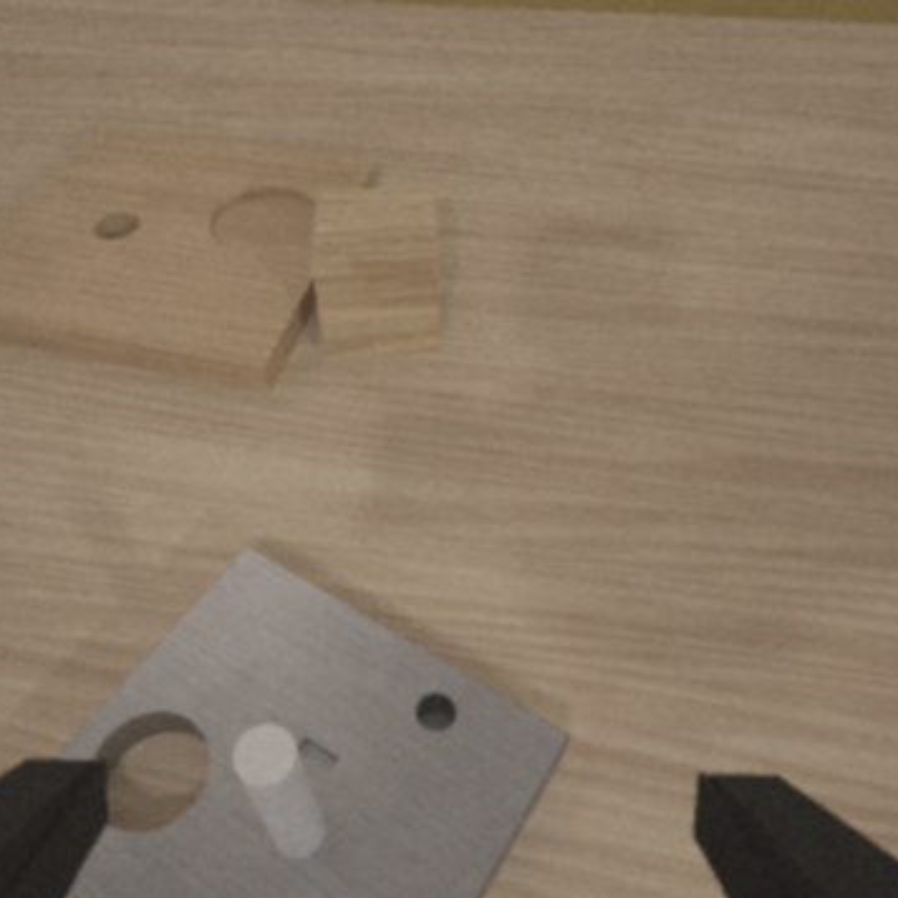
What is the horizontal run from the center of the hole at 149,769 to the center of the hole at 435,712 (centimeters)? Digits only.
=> 8.3
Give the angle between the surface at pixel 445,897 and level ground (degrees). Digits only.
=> 0
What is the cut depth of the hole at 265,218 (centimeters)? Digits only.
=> 0.6
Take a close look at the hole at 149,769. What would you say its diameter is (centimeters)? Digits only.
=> 3.4
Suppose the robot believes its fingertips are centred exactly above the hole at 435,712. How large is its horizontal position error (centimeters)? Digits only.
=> 7.1
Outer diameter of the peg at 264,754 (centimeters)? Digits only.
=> 1.4
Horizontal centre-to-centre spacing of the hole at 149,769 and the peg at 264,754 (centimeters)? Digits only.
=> 4.7
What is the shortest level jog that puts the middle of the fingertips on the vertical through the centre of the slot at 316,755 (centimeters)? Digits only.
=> 6.5
